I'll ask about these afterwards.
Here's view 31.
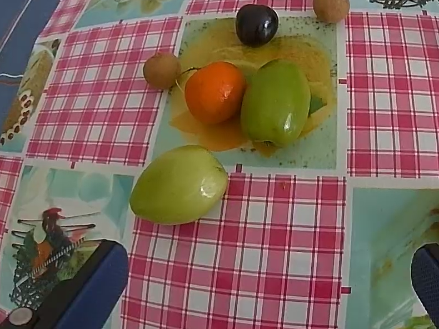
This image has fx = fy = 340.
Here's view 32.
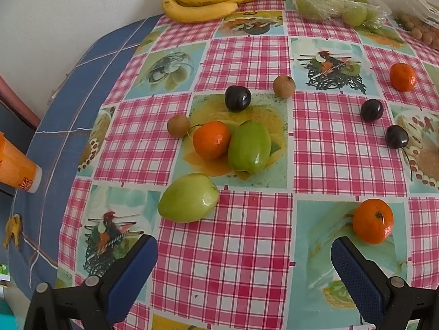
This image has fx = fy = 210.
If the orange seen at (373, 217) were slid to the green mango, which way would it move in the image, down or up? up
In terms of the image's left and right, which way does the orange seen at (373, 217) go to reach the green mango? left
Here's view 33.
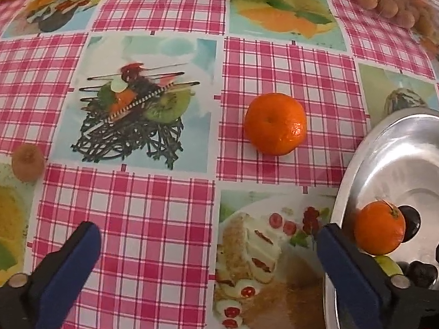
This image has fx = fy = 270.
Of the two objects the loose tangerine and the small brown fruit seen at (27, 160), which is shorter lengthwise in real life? the small brown fruit
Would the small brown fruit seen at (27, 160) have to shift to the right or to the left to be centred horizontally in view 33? right
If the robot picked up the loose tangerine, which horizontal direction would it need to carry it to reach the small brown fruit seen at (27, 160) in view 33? left
